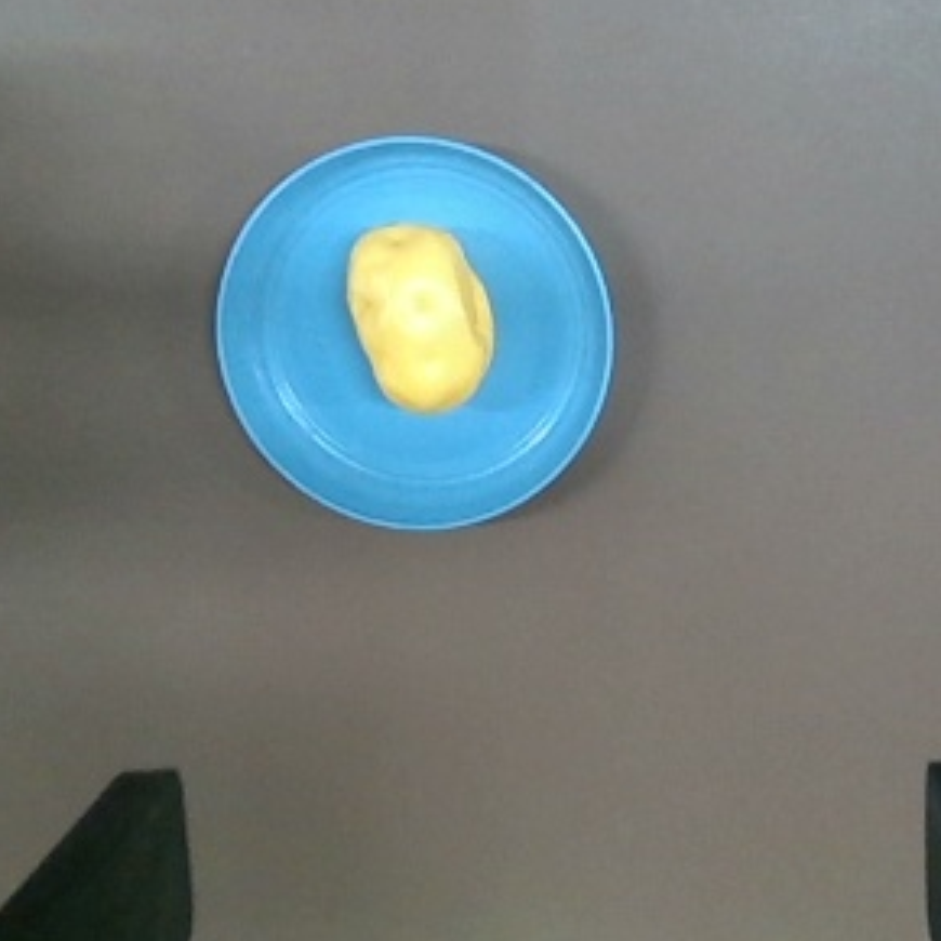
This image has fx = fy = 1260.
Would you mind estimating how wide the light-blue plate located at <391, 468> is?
roughly 19.7 cm
